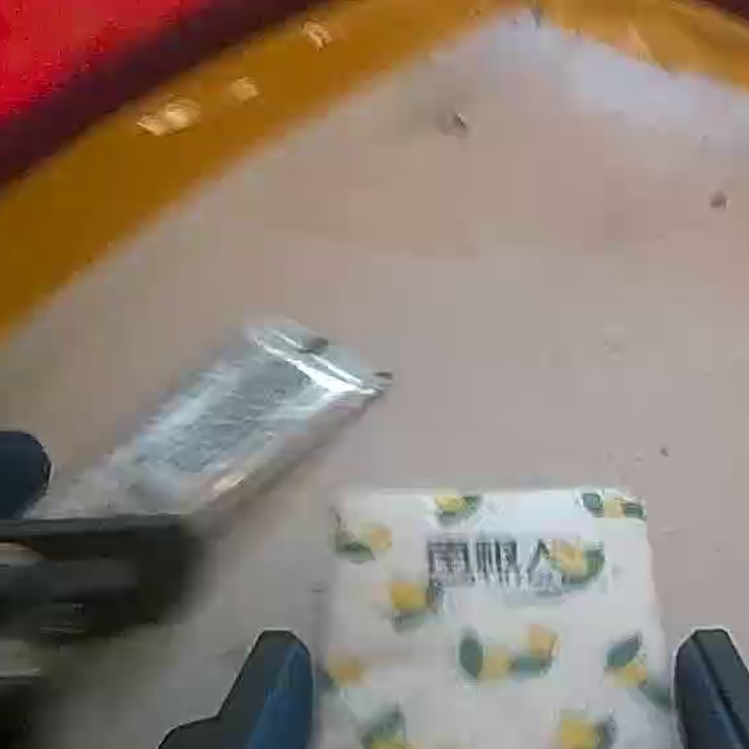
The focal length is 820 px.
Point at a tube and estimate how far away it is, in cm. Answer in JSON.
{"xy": [234, 432], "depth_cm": 15.8}
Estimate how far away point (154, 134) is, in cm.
18.7
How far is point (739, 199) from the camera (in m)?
0.21
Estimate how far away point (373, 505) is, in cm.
12.5
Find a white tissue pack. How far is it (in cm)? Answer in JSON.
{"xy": [499, 711], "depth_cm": 10.7}
